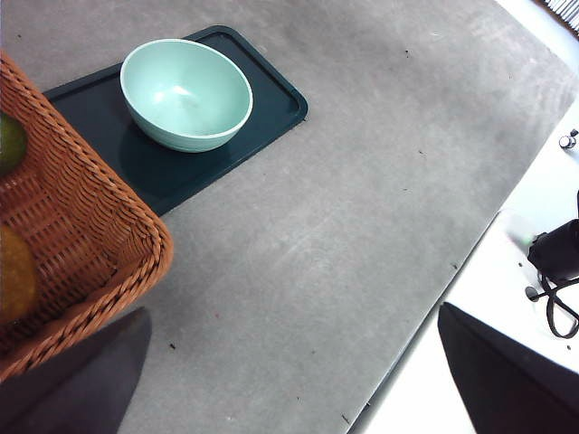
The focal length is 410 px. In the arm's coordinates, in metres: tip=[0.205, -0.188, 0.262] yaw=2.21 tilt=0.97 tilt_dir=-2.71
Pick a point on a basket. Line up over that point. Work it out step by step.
Basket: pixel (101, 248)
Going straight down, the gripper lands at: (209, 420)
Error right in the image ≈ -0.104 m
Error up in the image ≈ 0.121 m
Image right, in the arm's axes = (cos(yaw), sin(yaw)) = (cos(2.21), sin(2.21)) = (-0.597, 0.803)
Image up, in the arm's axes = (-sin(yaw), cos(yaw)) = (-0.803, -0.597)
Move = error right · image right + error up · image up = -0.104 · (-0.597, 0.803) + 0.121 · (-0.803, -0.597) = (-0.035, -0.156) m
Goal = tip + move = (0.205, -0.188) + (-0.035, -0.156) = (0.170, -0.344) m
Length of the move = √((-0.035)² + (-0.156)²) = 0.160 m
Already lined up (within 0.02 m)? 0.160 ≥ 0.02, so no
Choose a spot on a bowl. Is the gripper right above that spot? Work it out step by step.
Bowl: pixel (187, 95)
Going straight down, the gripper lands at: (209, 420)
Error right in the image ≈ -0.062 m
Error up in the image ≈ 0.310 m
Image right, in the arm's axes = (cos(yaw), sin(yaw)) = (cos(2.21), sin(2.21)) = (-0.597, 0.803)
Image up, in the arm's axes = (-sin(yaw), cos(yaw)) = (-0.803, -0.597)
Move = error right · image right + error up · image up = -0.062 · (-0.597, 0.803) + 0.310 · (-0.803, -0.597) = (-0.212, -0.235) m
Goal = tip + move = (0.205, -0.188) + (-0.212, -0.235) = (-0.007, -0.423) m
Length of the move = √((-0.212)² + (-0.235)²) = 0.316 m
Lined up (within 0.02 m)? 0.316 ≥ 0.02, so no
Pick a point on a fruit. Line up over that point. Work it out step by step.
Fruit: pixel (13, 135)
Going straight down, the gripper lands at: (209, 420)
Error right in the image ≈ -0.178 m
Error up in the image ≈ 0.182 m
Image right, in the arm's axes = (cos(yaw), sin(yaw)) = (cos(2.21), sin(2.21)) = (-0.597, 0.803)
Image up, in the arm's axes = (-sin(yaw), cos(yaw)) = (-0.803, -0.597)
Move = error right · image right + error up · image up = -0.178 · (-0.597, 0.803) + 0.182 · (-0.803, -0.597) = (-0.040, -0.252) m
Goal = tip + move = (0.205, -0.188) + (-0.040, -0.252) = (0.165, -0.440) m
Length of the move = √((-0.040)² + (-0.252)²) = 0.255 m
Already lined up (within 0.02 m)? 0.255 ≥ 0.02, so no
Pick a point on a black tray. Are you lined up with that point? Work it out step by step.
Black tray: pixel (164, 175)
Going straight down, the gripper lands at: (209, 420)
Error right in the image ≈ -0.070 m
Error up in the image ≈ 0.208 m
Image right, in the arm's axes = (cos(yaw), sin(yaw)) = (cos(2.21), sin(2.21)) = (-0.597, 0.803)
Image up, in the arm's axes = (-sin(yaw), cos(yaw)) = (-0.803, -0.597)
Move = error right · image right + error up · image up = -0.070 · (-0.597, 0.803) + 0.208 · (-0.803, -0.597) = (-0.125, -0.180) m
Goal = tip + move = (0.205, -0.188) + (-0.125, -0.180) = (0.080, -0.368) m
Length of the move = √((-0.125)² + (-0.180)²) = 0.219 m
Lined up (within 0.02 m)? 0.219 ≥ 0.02, so no
